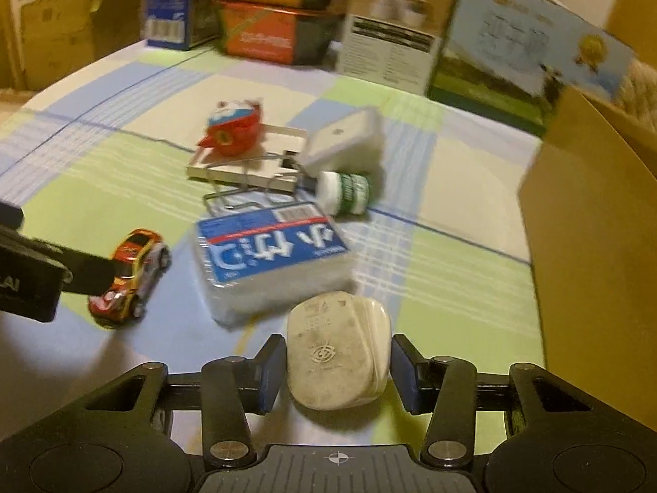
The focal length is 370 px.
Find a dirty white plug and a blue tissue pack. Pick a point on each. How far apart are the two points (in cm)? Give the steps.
Dirty white plug: pixel (336, 352), depth ≈ 12.7 cm
Blue tissue pack: pixel (274, 258), depth ≈ 18.8 cm
Gap in the image plane ≈ 4.5 cm
Depth gap = 18.8 − 12.7 = 6.1 cm
Distance = √(gap in the image plane² + depth gap²) = √(4.5² + 6.1²) = 7.6 cm
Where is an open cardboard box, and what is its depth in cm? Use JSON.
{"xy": [637, 258], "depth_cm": 13.8}
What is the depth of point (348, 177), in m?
0.259
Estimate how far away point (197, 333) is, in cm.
18.2
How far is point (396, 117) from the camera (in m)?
0.410
